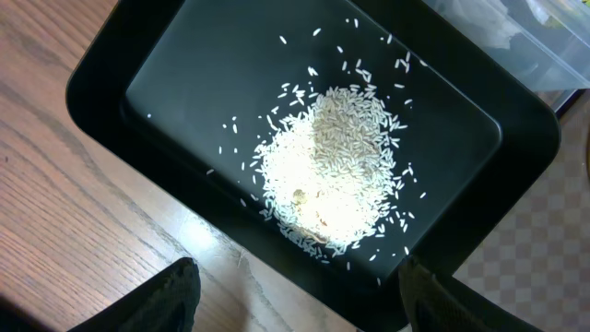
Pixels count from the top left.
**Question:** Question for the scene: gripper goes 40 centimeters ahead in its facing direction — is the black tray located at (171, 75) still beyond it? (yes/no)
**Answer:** No

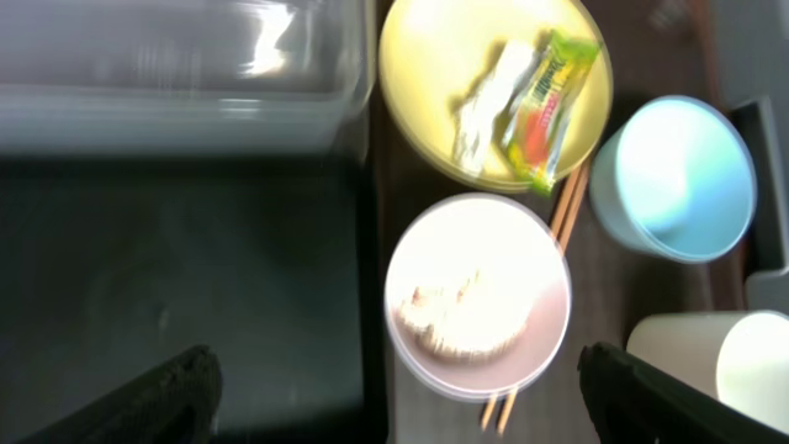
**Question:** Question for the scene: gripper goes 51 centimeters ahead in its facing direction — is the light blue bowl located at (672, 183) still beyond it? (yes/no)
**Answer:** No

